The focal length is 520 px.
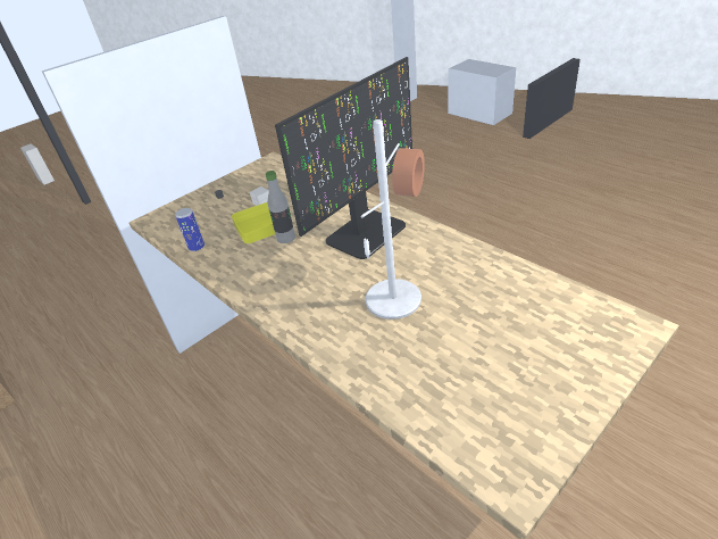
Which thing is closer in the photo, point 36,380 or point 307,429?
point 307,429

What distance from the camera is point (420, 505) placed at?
171.3 cm

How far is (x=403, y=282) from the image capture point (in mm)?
1390

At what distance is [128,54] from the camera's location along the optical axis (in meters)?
1.724

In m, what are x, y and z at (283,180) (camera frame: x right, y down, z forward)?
(-0.284, -0.335, 1.938)

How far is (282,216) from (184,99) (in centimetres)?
72.8

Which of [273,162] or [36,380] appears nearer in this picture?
[273,162]

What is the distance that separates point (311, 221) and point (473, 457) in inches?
28.25

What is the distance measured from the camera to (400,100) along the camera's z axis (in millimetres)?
1498

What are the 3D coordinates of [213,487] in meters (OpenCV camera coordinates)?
(-0.522, 0.777, 1.844)

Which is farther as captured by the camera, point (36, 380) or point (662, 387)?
point (36, 380)

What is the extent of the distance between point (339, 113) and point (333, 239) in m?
0.408

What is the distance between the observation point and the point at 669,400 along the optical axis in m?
1.916

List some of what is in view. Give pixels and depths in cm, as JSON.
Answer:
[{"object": "monitor", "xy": [347, 156], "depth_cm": 140.3}, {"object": "can", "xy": [190, 229], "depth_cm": 158.0}, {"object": "tray", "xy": [253, 223], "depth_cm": 172.0}]

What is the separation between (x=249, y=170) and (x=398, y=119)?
75.0 cm

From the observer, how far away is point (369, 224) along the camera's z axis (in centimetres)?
162.9

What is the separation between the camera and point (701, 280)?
2.383m

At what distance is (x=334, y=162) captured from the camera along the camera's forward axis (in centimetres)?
137.2
